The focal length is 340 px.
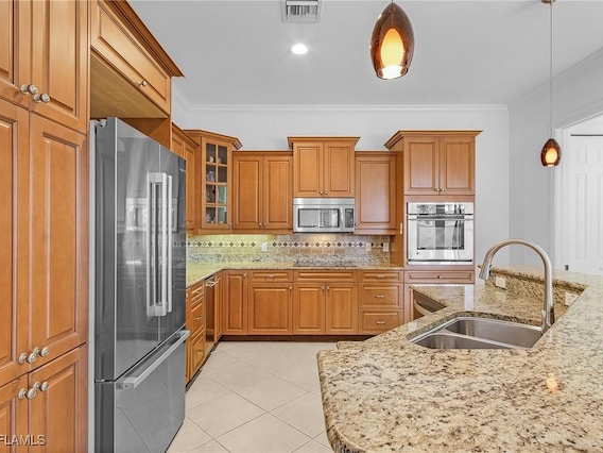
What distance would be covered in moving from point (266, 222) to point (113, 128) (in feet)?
9.48

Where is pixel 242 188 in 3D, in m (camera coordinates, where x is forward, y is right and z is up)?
(4.41, -0.75, 0.48)

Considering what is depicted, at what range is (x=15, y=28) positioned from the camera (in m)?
1.14

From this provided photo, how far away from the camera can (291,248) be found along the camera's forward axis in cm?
470

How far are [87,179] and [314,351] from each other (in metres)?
2.98

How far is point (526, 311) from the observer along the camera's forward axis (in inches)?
69.9

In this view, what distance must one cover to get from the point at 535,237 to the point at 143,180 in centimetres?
434

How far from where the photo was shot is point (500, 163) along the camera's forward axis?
4615mm

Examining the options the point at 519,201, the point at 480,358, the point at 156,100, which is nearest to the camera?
the point at 480,358

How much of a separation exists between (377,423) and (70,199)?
142 cm

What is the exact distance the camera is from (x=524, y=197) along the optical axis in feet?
14.0

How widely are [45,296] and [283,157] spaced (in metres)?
3.39

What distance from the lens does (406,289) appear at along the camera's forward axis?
4006 millimetres

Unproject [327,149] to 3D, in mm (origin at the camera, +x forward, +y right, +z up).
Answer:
(4242, 326, 951)

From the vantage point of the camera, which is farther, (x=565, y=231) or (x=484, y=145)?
(x=484, y=145)

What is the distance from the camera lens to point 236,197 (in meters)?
4.41

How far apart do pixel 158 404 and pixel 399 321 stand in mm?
2800

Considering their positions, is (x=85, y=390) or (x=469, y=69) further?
(x=469, y=69)

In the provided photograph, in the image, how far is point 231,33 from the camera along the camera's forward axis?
2903 millimetres

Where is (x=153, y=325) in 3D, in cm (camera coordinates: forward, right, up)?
(189, -80, -54)

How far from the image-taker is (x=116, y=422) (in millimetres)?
1564

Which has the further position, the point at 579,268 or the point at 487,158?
the point at 487,158

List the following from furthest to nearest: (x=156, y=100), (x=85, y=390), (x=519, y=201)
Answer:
(x=519, y=201) > (x=156, y=100) > (x=85, y=390)
